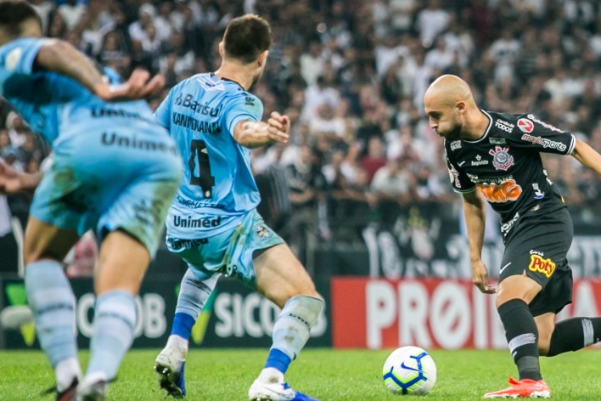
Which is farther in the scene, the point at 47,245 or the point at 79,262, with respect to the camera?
the point at 79,262

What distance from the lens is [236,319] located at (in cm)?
3287

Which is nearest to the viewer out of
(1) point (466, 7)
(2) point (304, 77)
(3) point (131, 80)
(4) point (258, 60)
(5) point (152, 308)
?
(3) point (131, 80)

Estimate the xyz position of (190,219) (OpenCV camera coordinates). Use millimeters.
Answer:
(-717, 125, 15499)

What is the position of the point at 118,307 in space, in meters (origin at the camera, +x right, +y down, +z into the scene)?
(-0.87, 0.51, 11.40)

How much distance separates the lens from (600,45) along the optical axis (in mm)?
53668

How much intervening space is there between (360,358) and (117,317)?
16340mm

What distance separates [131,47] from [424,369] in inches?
917

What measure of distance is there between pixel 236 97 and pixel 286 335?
1538 millimetres

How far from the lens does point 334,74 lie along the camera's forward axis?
44031mm

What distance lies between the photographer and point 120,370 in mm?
21716

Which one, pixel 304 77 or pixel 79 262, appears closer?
pixel 79 262

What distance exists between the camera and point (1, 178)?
474 inches

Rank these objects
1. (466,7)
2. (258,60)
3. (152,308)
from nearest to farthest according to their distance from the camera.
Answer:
1. (258,60)
2. (152,308)
3. (466,7)

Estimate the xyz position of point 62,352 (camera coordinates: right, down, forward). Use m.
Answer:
(-1.19, 0.76, 11.84)

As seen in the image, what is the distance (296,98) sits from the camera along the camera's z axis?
4056 cm

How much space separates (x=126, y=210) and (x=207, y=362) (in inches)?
528

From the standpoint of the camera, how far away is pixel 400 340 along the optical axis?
34348 millimetres

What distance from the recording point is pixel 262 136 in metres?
13.1

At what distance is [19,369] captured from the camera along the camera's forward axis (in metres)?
21.9

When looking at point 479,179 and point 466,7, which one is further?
point 466,7

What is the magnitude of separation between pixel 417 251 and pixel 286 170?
8.48 feet

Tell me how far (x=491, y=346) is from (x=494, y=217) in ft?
15.4
